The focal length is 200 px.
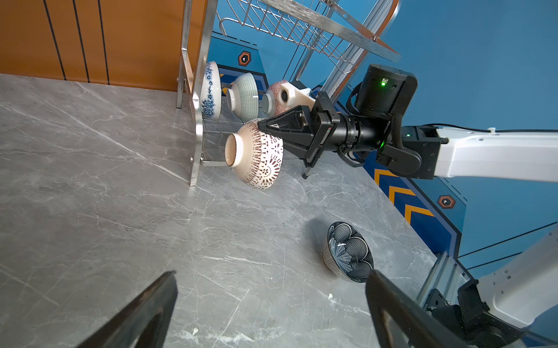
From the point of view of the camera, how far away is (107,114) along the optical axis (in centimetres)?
39.8

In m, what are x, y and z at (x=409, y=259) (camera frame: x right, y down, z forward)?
(0.390, 0.237, 0.557)

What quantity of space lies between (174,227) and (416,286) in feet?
1.956

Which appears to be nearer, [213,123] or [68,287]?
[68,287]

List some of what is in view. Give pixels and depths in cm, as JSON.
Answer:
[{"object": "leaf-patterned bowl", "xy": [259, 157], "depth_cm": 28.1}]

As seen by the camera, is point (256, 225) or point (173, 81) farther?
point (173, 81)

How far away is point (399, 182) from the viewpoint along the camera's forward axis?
0.753 metres

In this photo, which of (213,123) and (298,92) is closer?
(298,92)

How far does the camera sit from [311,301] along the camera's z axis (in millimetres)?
358

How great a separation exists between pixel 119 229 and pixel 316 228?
0.381 metres

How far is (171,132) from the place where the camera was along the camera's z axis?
0.444 metres

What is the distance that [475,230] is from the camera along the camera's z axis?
61.1cm

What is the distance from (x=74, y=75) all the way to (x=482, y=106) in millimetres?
1049

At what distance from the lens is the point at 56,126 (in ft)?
1.109

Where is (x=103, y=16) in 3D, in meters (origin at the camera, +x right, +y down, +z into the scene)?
(-0.330, -0.283, 0.380)

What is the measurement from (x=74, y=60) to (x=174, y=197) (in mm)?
352

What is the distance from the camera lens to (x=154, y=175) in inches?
14.35

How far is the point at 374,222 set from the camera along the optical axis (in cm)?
58.8
